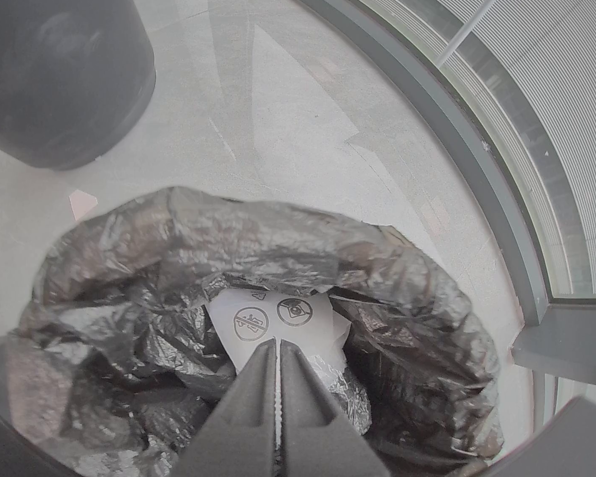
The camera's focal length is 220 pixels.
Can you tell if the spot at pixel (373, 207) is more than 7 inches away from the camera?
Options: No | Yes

Yes

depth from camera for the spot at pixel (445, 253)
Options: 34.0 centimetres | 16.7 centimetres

34.0 centimetres

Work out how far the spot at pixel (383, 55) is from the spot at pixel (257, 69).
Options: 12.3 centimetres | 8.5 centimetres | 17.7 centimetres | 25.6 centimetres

25.6 centimetres

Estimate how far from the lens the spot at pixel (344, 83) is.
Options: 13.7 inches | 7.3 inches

13.7 inches

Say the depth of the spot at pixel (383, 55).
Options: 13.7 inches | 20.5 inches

13.7 inches

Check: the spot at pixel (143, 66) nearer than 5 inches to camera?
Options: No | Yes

No

